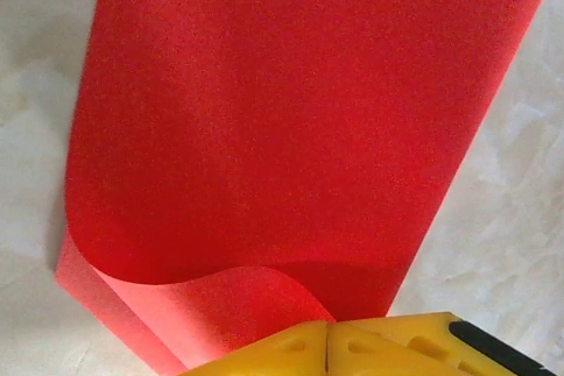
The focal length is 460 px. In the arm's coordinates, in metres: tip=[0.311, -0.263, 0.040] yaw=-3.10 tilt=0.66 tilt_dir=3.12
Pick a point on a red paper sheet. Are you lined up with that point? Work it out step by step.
Red paper sheet: at (301, 54)
Where the gripper would land if lowered vertically: (270, 286)
Error right in the image ≈ 0.011 m
Error up in the image ≈ 0.054 m
Image right, in the arm's axes = (cos(yaw), sin(yaw)) = (cos(-3.10), sin(-3.10)) = (-0.999, -0.042)
Image up, in the arm's axes = (-sin(yaw), cos(yaw)) = (0.042, -0.999)
Move = error right * image right + error up * image up = 0.011 * (-0.999, -0.042) + 0.054 * (0.042, -0.999) = (-0.009, -0.054) m
Target = tip + move = (0.311, -0.263) + (-0.009, -0.054) = (0.302, -0.317) m
Distance to move = sqrt((-0.009)^2 + (-0.054)^2) = 0.055 m
Lined up (within 0.02 m)? 0.055 >= 0.02, so no
